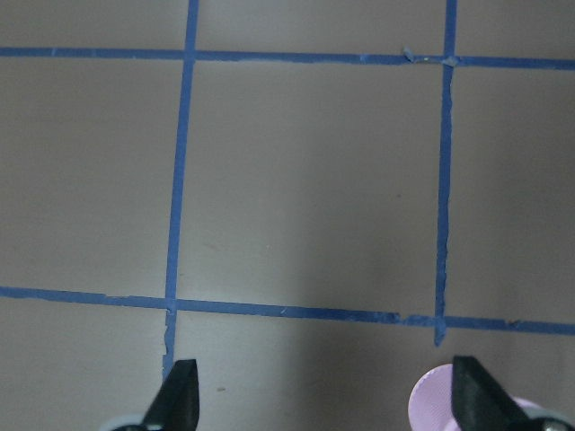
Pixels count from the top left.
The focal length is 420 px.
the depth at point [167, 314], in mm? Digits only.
386

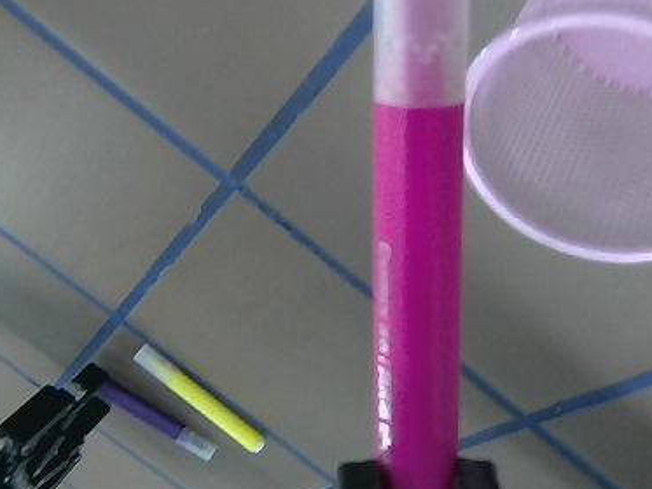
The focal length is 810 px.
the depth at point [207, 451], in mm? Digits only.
762

